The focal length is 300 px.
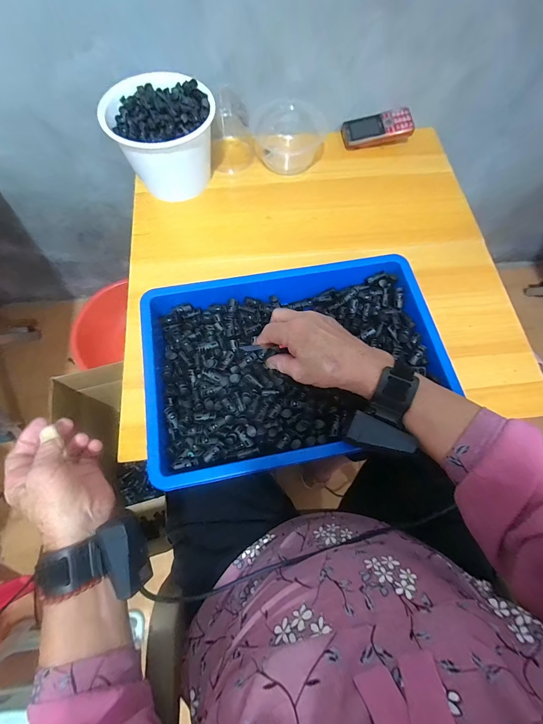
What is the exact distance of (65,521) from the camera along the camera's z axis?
10.98 inches

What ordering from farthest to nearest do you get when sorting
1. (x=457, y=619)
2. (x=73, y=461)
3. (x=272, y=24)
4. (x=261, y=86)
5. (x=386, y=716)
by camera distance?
(x=261, y=86) > (x=272, y=24) > (x=73, y=461) > (x=457, y=619) > (x=386, y=716)

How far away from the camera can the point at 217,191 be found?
1.812ft

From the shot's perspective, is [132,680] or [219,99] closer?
[132,680]

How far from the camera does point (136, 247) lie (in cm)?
49.7

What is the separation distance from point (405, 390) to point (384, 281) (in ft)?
0.660

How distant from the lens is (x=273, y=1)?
43.9 cm

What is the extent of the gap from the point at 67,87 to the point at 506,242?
52.03 inches

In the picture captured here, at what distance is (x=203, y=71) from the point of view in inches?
19.12

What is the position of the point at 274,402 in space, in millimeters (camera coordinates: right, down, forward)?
(4, 48, 362)

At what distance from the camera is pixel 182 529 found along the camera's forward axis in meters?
0.419

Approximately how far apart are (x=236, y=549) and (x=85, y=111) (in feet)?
2.452

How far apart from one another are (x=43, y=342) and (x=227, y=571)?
966 mm

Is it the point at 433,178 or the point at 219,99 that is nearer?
the point at 219,99

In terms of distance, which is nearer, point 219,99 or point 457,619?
point 457,619

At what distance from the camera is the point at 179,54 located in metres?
0.470

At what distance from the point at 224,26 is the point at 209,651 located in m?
0.834

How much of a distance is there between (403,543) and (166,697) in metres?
0.299

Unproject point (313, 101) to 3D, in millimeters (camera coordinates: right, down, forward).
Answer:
(75, -473, 545)

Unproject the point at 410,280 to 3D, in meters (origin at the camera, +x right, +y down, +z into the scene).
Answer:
(0.190, -0.111, 0.411)

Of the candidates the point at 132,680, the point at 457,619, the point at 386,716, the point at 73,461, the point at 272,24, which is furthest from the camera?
the point at 272,24

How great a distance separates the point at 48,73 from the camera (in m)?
0.472

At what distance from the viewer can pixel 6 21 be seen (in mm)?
424
